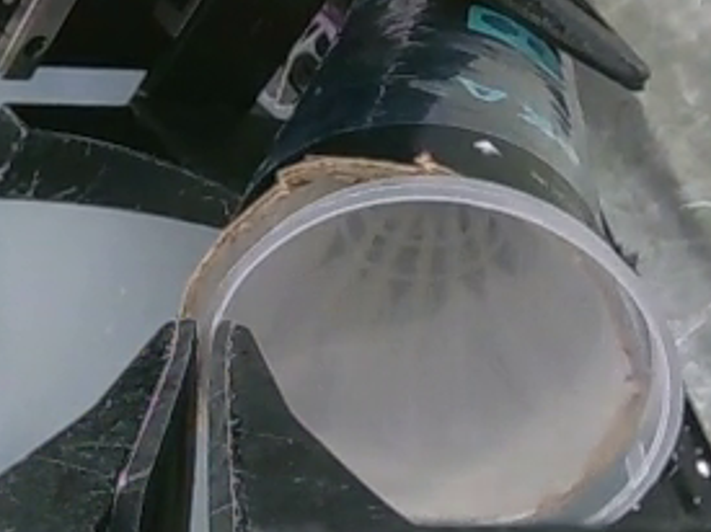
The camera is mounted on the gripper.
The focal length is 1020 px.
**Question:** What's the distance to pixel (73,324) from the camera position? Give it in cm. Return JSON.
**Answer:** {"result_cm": 68.6}

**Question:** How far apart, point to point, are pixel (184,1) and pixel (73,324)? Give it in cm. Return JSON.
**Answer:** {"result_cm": 48.0}

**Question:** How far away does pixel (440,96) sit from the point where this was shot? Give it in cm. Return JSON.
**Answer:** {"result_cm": 17.9}

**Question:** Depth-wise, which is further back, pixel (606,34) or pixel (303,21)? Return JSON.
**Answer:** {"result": "pixel (303,21)"}

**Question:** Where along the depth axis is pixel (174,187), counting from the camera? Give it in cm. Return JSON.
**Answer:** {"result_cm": 24.1}

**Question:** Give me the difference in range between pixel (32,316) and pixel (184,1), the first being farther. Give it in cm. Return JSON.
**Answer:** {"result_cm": 48.4}

